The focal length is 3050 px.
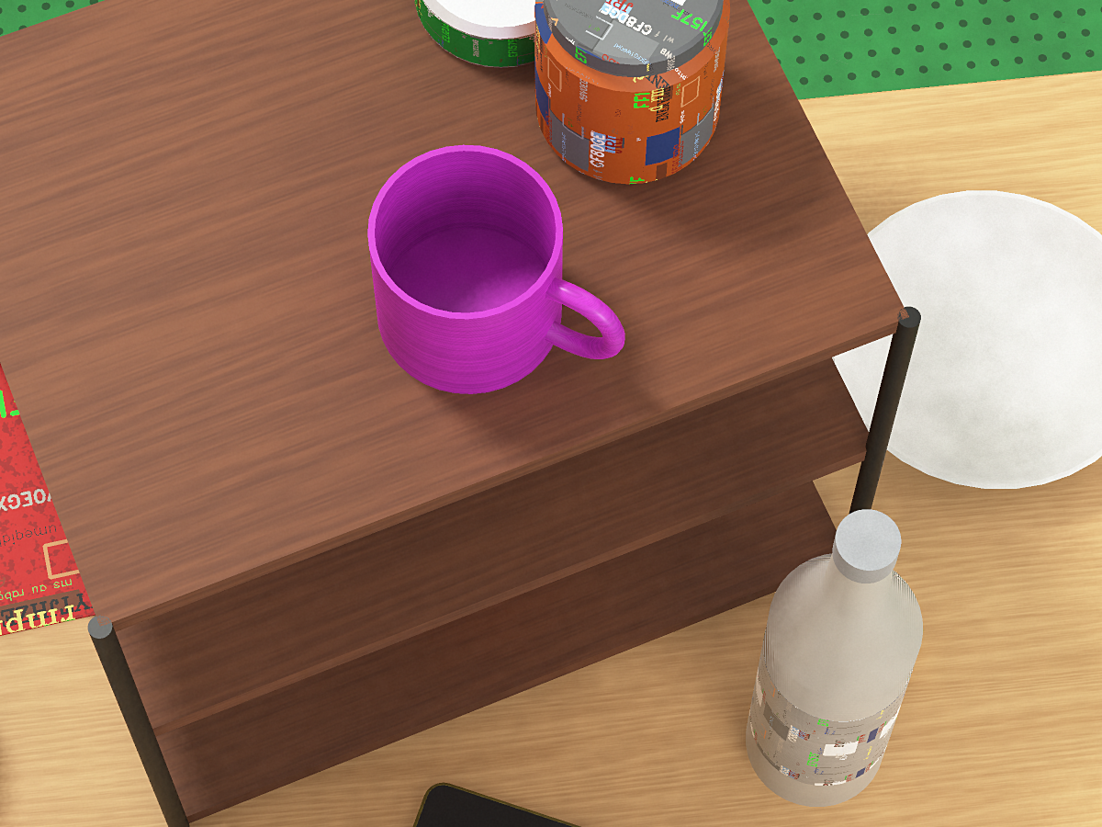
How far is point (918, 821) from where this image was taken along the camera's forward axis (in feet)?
5.41

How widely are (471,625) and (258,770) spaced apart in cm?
14.1

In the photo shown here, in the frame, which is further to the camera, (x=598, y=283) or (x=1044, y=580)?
(x=1044, y=580)

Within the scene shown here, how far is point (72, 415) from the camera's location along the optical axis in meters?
1.39

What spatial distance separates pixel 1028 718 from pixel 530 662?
275 millimetres

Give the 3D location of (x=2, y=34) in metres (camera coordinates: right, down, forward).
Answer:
(-0.505, -0.349, 2.809)

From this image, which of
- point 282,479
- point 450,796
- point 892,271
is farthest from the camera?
point 892,271

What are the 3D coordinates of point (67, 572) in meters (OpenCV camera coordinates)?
(-0.270, 0.089, 1.705)

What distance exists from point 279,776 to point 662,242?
0.40m

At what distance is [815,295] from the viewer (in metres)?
1.42

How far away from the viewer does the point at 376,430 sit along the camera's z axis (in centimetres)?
139.0

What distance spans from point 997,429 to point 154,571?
0.57 meters

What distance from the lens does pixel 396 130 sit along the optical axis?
4.765 feet

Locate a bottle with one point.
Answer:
[834,666]

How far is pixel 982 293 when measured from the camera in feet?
5.81

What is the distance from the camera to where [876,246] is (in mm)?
1755

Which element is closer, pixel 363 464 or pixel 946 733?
pixel 363 464

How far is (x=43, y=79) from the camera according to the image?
4.801 ft
